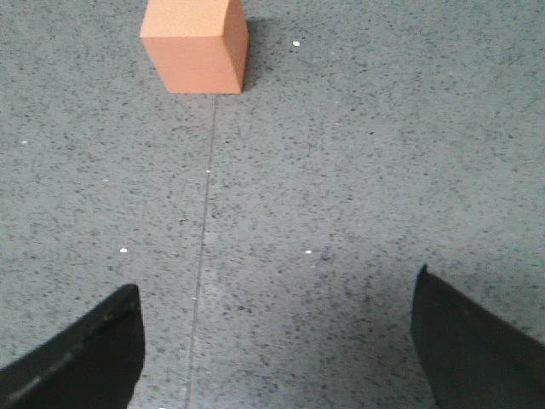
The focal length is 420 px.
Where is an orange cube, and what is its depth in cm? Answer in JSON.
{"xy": [193, 38], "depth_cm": 28.7}
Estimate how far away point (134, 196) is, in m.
0.309
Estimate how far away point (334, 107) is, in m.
0.323
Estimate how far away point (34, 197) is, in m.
0.318
